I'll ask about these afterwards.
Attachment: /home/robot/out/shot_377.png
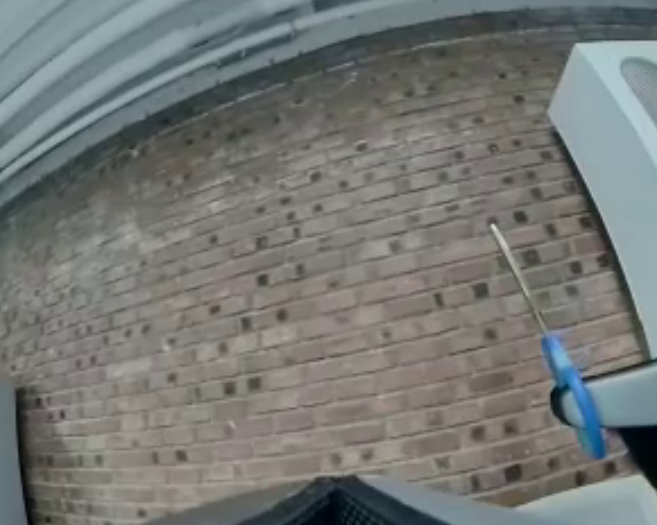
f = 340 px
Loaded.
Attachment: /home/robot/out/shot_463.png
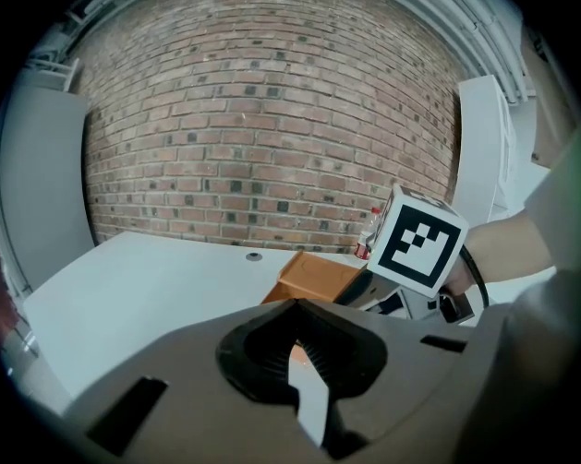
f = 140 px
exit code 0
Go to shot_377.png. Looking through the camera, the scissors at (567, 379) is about 16 cm away.
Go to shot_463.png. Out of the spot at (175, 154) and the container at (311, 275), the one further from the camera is the spot at (175, 154).
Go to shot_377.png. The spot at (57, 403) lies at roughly 103 cm from the camera.
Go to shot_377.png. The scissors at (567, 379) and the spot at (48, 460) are 162 cm apart.
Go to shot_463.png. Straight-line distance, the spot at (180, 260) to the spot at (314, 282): 43 cm.
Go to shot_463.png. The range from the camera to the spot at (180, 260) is 39 cm.
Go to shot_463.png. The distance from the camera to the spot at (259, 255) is 51 cm.
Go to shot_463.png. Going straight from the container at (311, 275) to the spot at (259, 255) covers 25 cm.
